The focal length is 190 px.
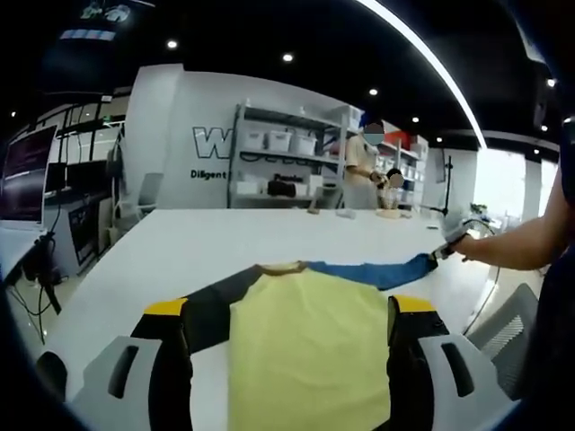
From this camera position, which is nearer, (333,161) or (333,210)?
(333,210)

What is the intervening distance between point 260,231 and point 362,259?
41.1 cm

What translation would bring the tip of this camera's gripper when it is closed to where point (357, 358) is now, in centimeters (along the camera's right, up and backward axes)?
(9.7, -15.6, -8.0)

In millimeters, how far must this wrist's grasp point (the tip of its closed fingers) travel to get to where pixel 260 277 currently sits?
314

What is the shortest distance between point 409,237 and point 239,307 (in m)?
0.891

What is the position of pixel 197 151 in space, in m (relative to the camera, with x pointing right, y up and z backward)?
(-1.331, 0.898, -2.349)

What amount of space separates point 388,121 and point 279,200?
3.508m

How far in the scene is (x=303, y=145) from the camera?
2.368 meters

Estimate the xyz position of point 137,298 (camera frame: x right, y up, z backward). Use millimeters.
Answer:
(-297, -162, -251)

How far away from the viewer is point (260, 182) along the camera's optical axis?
2330mm

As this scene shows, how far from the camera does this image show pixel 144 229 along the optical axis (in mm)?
605

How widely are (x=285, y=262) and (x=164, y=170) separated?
8.315 feet

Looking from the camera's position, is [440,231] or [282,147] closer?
[440,231]

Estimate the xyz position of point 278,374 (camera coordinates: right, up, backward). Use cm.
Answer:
(-1.7, -20.2, -17.7)

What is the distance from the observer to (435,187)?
409.3cm

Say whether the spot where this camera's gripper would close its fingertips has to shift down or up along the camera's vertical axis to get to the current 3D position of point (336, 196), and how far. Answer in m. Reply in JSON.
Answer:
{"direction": "up", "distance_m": 0.277}

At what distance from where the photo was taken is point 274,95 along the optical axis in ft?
8.660

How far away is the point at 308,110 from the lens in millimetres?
2955

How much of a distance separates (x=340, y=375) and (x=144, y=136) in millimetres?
2769

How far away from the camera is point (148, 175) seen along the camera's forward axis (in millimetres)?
1756

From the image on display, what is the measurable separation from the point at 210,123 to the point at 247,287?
2.680 meters

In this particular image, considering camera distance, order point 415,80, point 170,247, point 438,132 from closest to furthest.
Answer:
point 170,247 → point 415,80 → point 438,132

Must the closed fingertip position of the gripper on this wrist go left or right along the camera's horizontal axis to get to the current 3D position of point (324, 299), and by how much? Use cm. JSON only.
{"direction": "right", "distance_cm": 6.9}

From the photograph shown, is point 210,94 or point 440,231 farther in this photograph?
point 210,94

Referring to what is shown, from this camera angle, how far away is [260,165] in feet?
9.277

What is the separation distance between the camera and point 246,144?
6.964ft

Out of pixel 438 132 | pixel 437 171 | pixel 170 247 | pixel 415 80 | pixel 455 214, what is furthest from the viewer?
pixel 438 132
